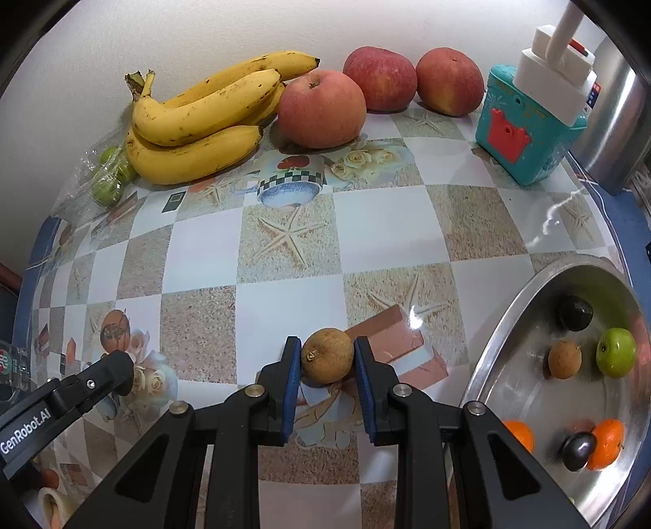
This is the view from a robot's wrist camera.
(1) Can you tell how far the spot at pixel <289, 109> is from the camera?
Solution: Approximately 151 millimeters.
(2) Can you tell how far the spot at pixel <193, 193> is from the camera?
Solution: Approximately 190 millimeters.
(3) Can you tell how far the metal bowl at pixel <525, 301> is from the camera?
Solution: Approximately 92 millimeters.
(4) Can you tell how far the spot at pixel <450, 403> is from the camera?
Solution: Approximately 110 millimeters.
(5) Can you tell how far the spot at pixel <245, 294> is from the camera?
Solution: Approximately 147 millimeters.
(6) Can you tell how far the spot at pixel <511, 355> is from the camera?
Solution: Approximately 105 millimeters.
